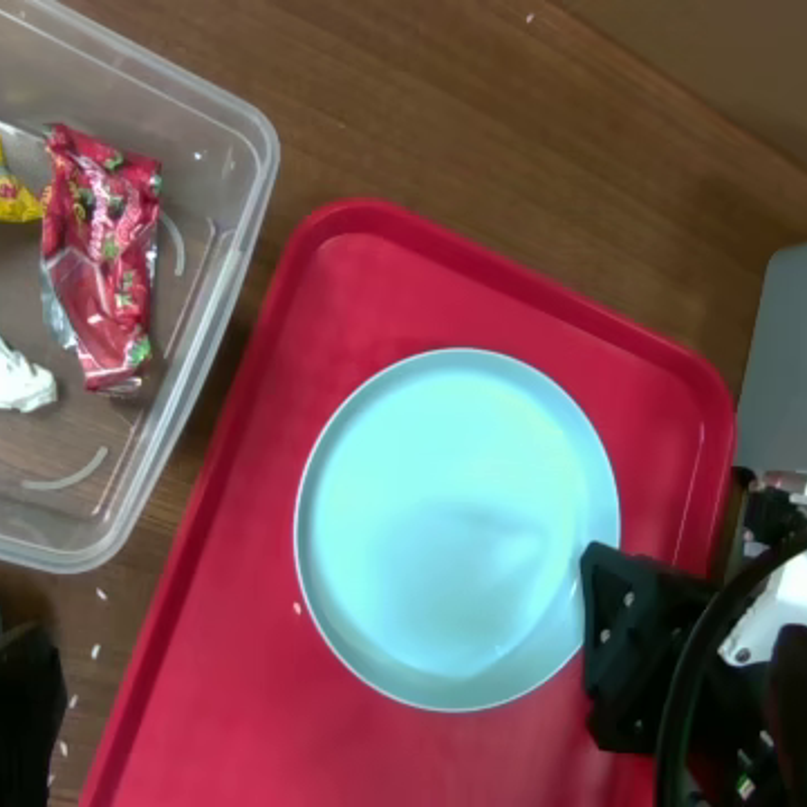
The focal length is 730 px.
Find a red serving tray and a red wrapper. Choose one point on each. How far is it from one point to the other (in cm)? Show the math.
Red serving tray: at (247, 727), depth ≈ 34.4 cm
Red wrapper: at (101, 193), depth ≈ 32.9 cm
Gap in the image plane ≈ 25.7 cm
Depth gap = 34.4 − 32.9 = 1.5 cm
Distance = √(gap in the image plane² + depth gap²) = √(25.7² + 1.5²) = 25.7 cm
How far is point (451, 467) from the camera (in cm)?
39.6
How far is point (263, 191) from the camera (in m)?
0.279
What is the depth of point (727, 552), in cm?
45.0
